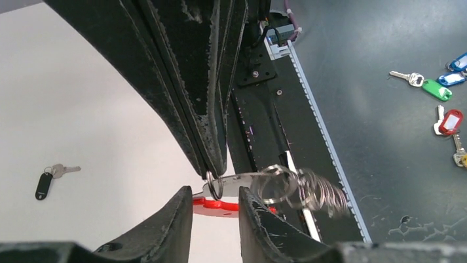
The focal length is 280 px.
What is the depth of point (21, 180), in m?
0.492
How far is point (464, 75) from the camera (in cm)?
45.9
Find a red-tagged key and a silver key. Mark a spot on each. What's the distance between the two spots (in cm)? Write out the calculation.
Red-tagged key: pixel (452, 121), depth ≈ 43.6 cm
Silver key: pixel (415, 79), depth ≈ 46.8 cm
Offset in the image plane ≈ 8.2 cm
Depth offset = 46.8 − 43.6 = 3.2 cm
Distance = √(offset in the image plane² + depth offset²) = √(8.2² + 3.2²) = 8.8 cm
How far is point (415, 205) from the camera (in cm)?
40.9
